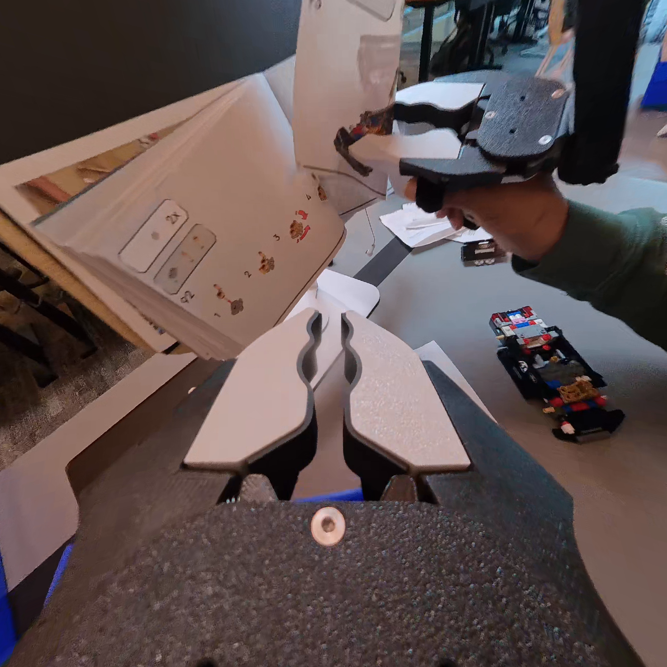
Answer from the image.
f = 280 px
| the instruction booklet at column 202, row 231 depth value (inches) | 7.7 |
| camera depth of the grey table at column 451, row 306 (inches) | 16.0 |
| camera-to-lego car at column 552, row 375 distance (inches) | 11.8 |
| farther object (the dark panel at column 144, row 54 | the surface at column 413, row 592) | dark panel at column 144, row 54 |
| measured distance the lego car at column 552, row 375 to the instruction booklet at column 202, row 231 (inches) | 14.3 |
